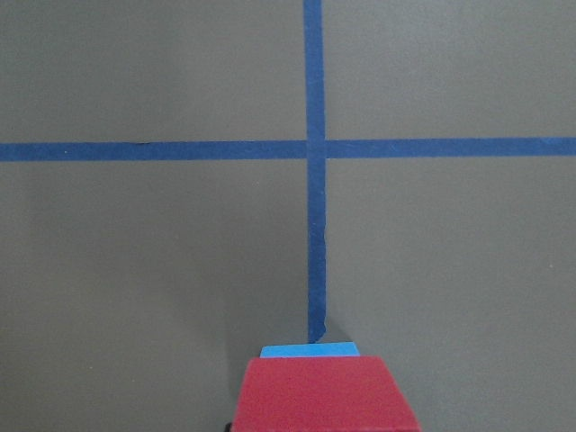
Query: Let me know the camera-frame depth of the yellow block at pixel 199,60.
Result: no yellow block in view
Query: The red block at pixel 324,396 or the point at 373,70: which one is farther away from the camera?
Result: the point at 373,70
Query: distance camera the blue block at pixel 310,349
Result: 0.220 metres
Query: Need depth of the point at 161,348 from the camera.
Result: 0.227 metres
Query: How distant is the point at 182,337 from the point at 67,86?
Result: 0.150 metres
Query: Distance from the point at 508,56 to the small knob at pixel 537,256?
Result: not in frame
